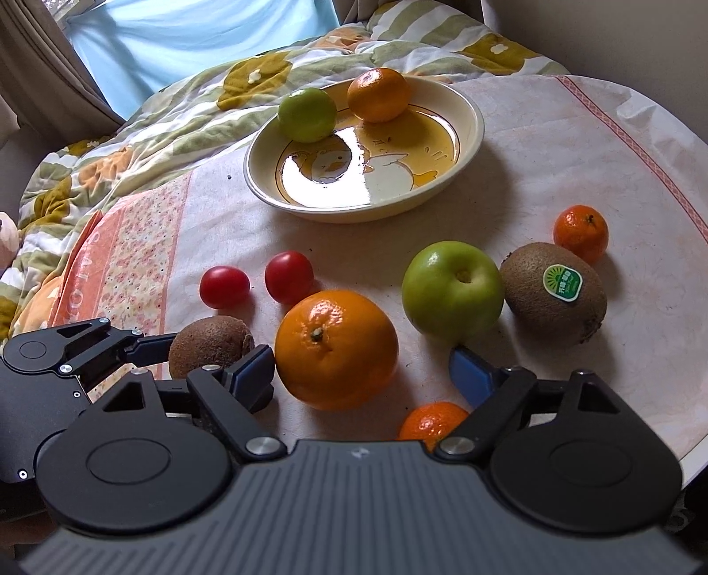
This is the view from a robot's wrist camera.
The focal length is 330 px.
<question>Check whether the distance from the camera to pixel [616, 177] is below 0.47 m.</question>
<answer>yes</answer>
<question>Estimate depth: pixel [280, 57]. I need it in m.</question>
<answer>The depth is 0.789 m.</answer>
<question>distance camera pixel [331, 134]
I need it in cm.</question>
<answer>Looks like 29.9 cm.</answer>
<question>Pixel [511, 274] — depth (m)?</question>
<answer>It's roughly 0.160 m from the lens.</answer>
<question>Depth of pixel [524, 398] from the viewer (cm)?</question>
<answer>It's about 7.2 cm away.</answer>
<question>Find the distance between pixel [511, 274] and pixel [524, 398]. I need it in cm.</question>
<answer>It's about 10.1 cm.</answer>
